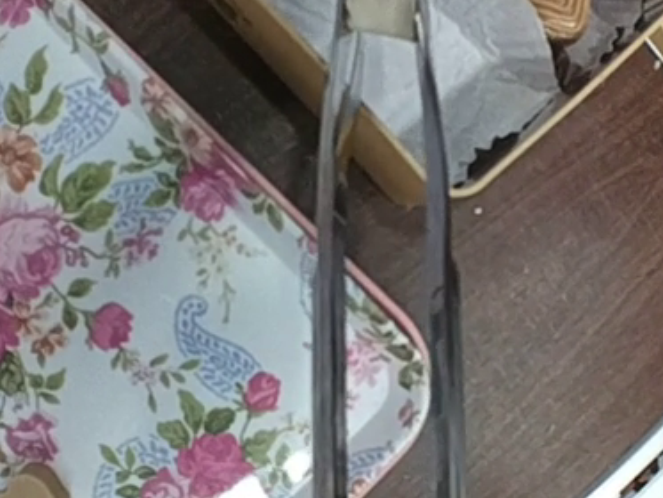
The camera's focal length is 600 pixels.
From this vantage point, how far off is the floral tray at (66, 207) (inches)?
7.1 in
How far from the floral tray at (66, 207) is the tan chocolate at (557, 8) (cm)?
17.0 cm
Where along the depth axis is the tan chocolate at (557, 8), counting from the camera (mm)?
175 mm
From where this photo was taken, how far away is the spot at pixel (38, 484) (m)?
0.167 m
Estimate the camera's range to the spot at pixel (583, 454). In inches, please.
8.3 in
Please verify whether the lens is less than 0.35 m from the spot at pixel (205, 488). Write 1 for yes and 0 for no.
1
